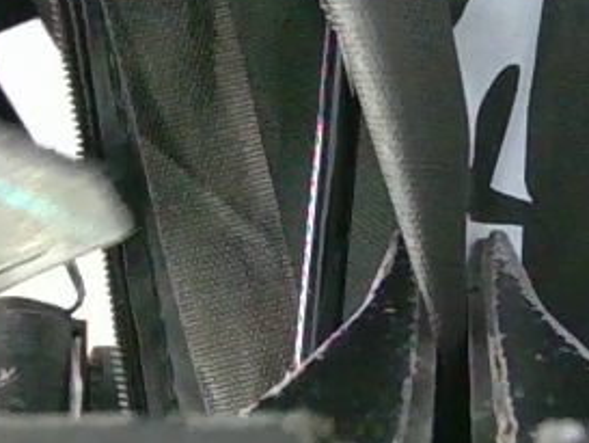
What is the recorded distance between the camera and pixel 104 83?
149 mm

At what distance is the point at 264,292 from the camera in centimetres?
15.0

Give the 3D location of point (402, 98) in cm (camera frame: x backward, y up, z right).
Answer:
(-10.7, 1.4, 1.3)

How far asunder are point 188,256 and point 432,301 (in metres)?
0.056

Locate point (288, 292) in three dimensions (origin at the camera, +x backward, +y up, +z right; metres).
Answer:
(-0.149, -0.011, 0.000)

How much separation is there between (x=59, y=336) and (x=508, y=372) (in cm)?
45.2

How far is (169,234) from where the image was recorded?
0.501 ft

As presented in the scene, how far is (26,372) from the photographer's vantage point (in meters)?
0.502

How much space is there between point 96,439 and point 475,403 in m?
0.053

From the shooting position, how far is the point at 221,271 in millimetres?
151

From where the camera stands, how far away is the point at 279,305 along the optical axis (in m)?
0.149

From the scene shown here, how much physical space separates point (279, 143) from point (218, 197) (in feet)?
0.042

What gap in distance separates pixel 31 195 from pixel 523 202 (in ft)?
0.301

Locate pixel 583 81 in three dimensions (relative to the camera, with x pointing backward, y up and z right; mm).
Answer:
(-157, 25, 51)

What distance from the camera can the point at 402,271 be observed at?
122 mm

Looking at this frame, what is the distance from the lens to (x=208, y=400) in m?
0.158

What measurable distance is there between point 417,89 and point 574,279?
65 millimetres

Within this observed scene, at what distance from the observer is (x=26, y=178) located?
184 millimetres
